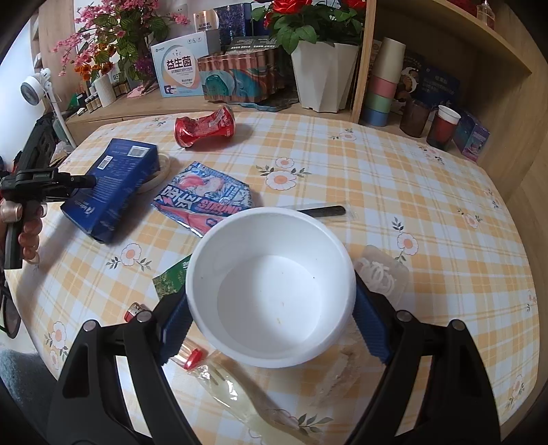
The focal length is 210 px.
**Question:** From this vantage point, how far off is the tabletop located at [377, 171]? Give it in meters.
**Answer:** 0.290

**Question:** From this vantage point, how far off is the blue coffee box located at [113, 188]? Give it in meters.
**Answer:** 0.205

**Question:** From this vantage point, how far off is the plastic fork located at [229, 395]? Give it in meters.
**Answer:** 0.114

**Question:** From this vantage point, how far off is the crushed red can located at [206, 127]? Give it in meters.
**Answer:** 0.310

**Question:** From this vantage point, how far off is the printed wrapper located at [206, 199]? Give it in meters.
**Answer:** 0.223

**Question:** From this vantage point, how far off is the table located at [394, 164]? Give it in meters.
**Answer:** 0.304

